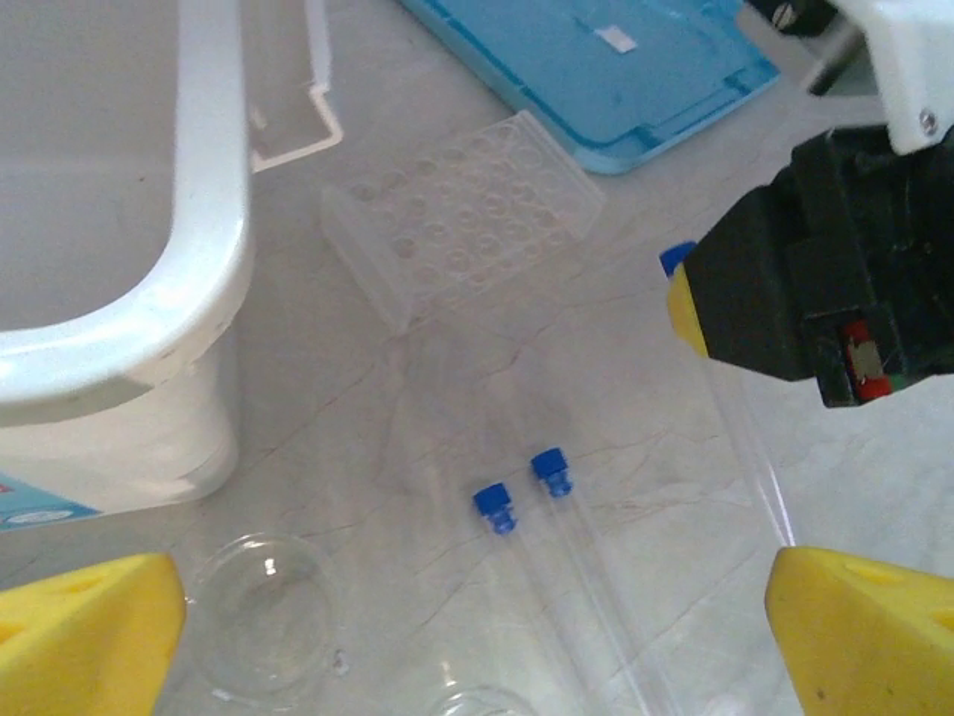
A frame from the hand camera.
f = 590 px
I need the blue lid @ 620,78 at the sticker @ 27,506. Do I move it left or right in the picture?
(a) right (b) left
b

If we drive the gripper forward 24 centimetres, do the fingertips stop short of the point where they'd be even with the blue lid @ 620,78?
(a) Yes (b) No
a

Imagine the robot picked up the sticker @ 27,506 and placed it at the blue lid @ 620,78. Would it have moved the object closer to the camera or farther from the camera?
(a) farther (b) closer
a

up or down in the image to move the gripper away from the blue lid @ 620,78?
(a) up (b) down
b

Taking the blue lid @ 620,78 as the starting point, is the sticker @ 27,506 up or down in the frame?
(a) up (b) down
b

